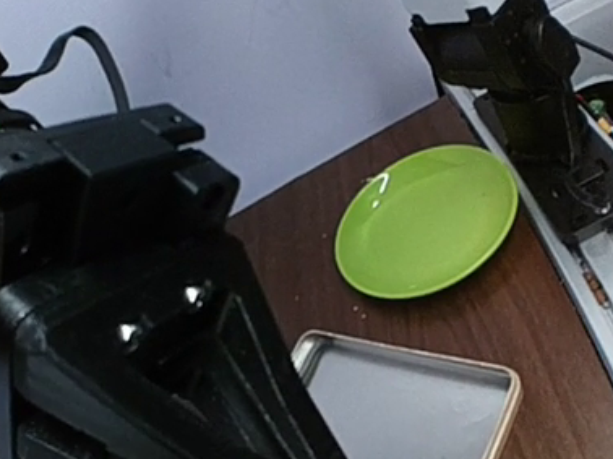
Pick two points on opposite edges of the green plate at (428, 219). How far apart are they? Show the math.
True size ≈ 15.1 cm
Edges: (343, 278), (509, 167)
Size in the image = sqrt((509 - 343)^2 + (278 - 167)^2) = 200 px
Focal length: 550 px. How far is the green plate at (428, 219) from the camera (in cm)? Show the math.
Distance from the camera = focal length * true size / size in the image = 550 * 15.1 / 200 = 41.5 cm
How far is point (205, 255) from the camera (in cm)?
13.3
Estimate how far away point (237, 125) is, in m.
0.60
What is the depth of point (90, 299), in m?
0.11
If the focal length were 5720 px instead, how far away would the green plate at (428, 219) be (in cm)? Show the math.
Distance from the camera = focal length * true size / size in the image = 5720 * 15.1 / 200 = 431.9 cm
